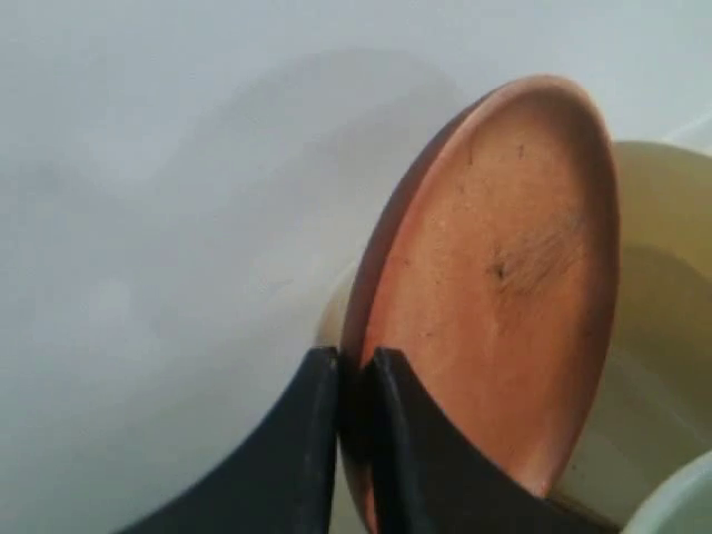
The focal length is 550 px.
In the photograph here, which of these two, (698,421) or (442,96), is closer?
(442,96)

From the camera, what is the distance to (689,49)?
28.6 cm

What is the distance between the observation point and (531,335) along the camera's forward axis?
0.188 meters

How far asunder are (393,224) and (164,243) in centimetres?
11.0

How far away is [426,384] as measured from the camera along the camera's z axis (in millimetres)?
147

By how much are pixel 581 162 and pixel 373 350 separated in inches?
4.51

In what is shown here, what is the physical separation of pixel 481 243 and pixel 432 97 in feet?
0.263

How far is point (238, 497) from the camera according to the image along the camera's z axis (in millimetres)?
64

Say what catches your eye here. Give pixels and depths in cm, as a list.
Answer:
- brown plate [501, 279]: 17.1 cm

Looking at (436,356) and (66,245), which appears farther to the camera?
(66,245)

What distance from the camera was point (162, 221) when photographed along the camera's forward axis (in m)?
0.188

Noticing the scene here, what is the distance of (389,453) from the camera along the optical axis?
0.082 m

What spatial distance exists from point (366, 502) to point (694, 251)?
0.668ft

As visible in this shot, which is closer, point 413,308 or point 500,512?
point 500,512

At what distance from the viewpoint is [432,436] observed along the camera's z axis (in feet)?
0.266

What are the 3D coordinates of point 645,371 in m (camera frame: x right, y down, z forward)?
(0.160, 0.070, 0.303)

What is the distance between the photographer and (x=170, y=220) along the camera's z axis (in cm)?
18.9

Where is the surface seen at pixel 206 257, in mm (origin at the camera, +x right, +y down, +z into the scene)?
(-55, 6, 205)
